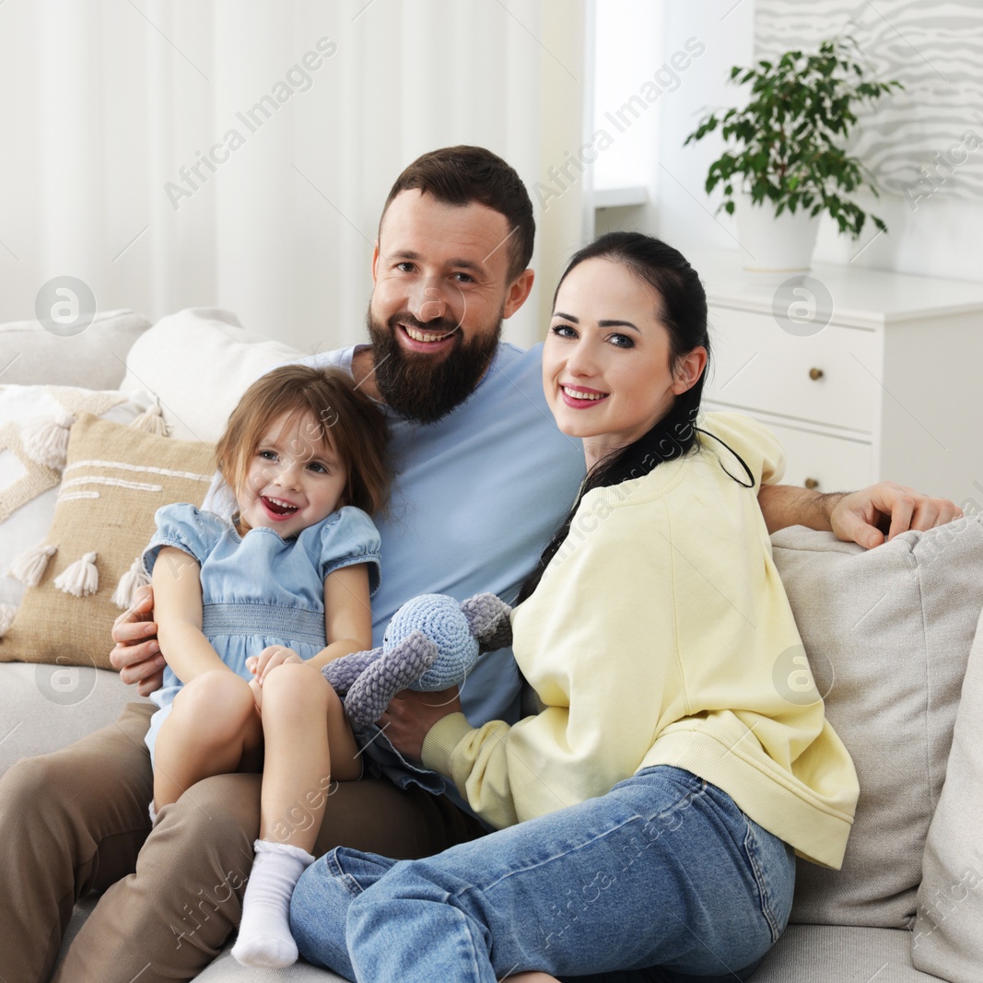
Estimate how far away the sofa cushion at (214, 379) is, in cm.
487.2
